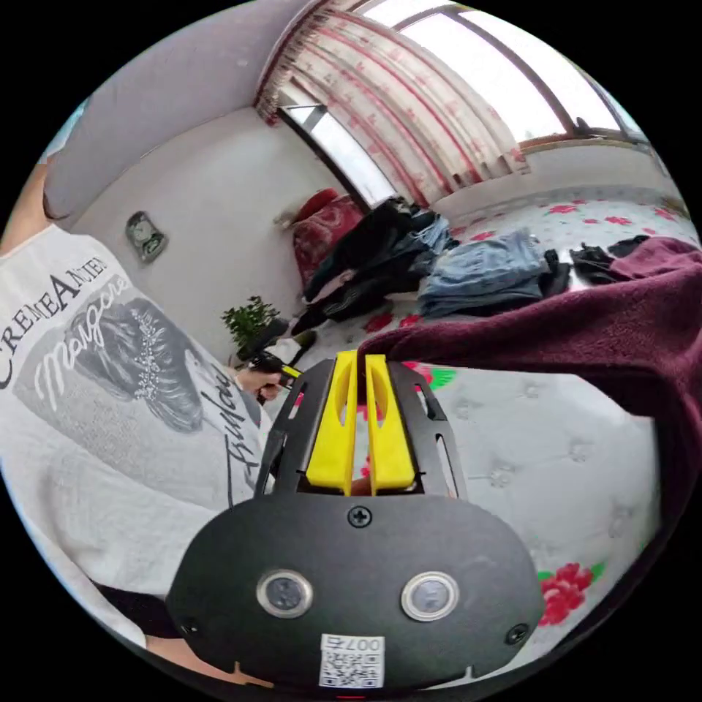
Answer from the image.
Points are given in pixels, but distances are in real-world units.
Input: Measure how far the spot at pixel x=221, y=295 and the spot at pixel x=502, y=242 are from each other.
Output: Somewhere around 1.963 meters.
Input: Report the depth value at the spot at pixel x=221, y=295.
Output: The depth is 1.564 meters.
Input: Estimate how far from the lens the spot at pixel x=246, y=285 is.
Output: Roughly 1.649 meters.
